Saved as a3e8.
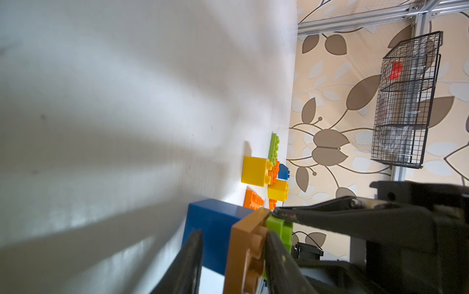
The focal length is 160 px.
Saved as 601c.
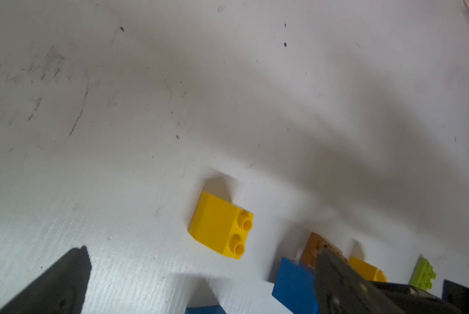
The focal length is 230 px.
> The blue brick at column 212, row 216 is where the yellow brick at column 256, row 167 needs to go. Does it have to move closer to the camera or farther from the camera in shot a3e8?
closer
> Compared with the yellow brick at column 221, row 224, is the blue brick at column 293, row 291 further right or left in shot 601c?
right
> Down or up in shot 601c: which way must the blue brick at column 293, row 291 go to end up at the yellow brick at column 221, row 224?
up
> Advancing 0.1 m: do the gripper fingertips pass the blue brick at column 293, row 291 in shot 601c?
yes
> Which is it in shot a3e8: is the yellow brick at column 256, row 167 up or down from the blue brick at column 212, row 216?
up
